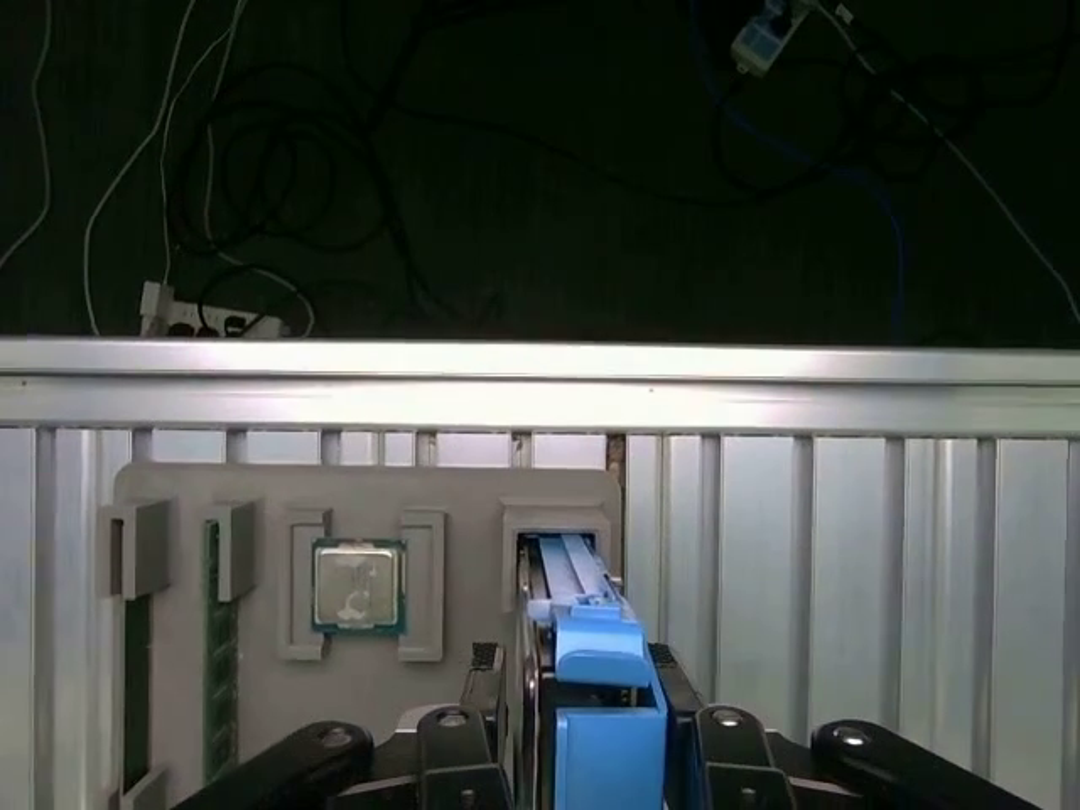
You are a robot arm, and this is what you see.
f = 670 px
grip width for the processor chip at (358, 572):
1.3 inches
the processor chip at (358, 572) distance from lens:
10.2 inches
